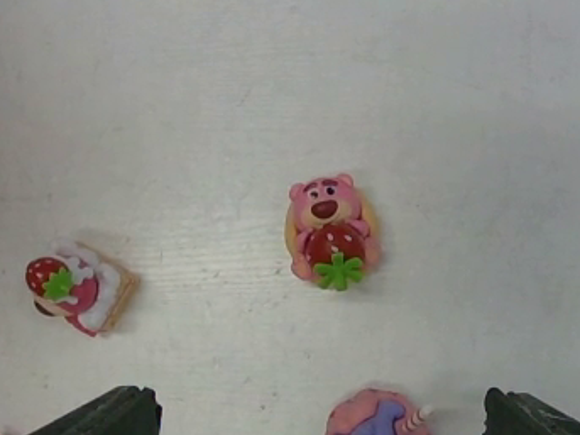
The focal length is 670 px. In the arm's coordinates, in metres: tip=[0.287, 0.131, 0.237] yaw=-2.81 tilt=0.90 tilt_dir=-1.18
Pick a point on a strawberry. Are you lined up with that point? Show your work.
Strawberry: at (330, 229)
Spot straight below the gripper: (343, 323)
Gap right in the picture ≈ -0.005 m
Gap up in the picture ≈ 0.049 m
Picture right, in the arm's axes = (cos(yaw), sin(yaw)) = (cos(-2.81), sin(-2.81)) = (-0.946, -0.326)
Picture up, in the arm's axes = (-sin(yaw), cos(yaw)) = (0.326, -0.946)
Move = gap right × picture right + gap up × picture up = -0.005 × (-0.946, -0.326) + 0.049 × (0.326, -0.946) = (0.021, -0.045) m
Target = tip + move = (0.287, 0.131) + (0.021, -0.045) = (0.308, 0.086) m
Distance to move = √(0.021² + (-0.045)²) = 0.050 m
Lined up (within 0.02 m)? 0.050 ≥ 0.02, so no
